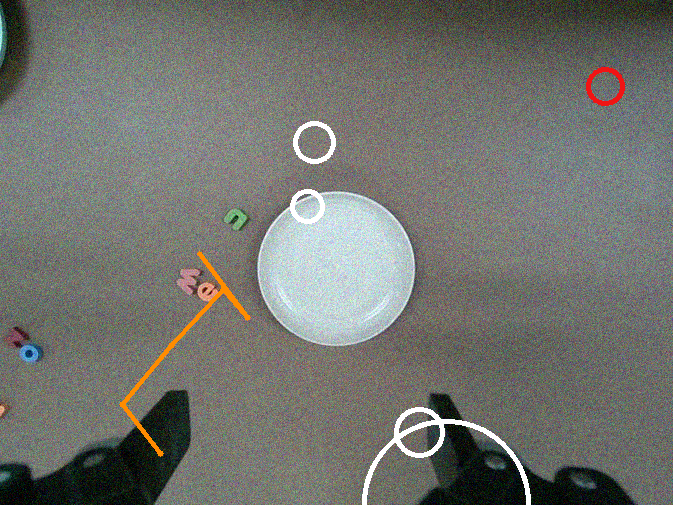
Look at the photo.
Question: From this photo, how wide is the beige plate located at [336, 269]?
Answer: Around 20.0 centimetres

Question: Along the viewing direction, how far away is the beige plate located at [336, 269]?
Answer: Around 53.2 centimetres

